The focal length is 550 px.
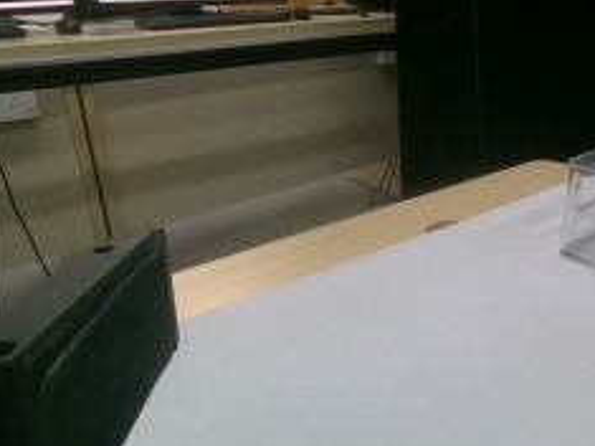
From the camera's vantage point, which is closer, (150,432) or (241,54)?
(150,432)

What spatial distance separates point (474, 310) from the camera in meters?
0.34

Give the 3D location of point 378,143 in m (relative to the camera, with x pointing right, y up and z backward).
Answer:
(0.288, 0.281, -1.915)

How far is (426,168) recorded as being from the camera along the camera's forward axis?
1.49 m

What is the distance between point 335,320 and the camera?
13.50 inches

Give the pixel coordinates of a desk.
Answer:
(216,36)

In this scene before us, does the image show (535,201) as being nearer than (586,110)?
Yes

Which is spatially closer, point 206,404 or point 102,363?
point 102,363

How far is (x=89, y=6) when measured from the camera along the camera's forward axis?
5.158 ft

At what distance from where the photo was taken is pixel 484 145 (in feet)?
4.92

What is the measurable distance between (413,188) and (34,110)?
93.4cm

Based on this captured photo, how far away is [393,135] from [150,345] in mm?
1921

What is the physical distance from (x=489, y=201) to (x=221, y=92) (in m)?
1.11

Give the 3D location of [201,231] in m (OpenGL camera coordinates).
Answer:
(-0.342, -0.032, -2.067)

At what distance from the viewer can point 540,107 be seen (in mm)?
1298

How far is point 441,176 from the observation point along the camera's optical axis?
1.51 meters

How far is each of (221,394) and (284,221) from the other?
1.83 m

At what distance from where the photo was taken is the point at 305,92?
1.68 metres
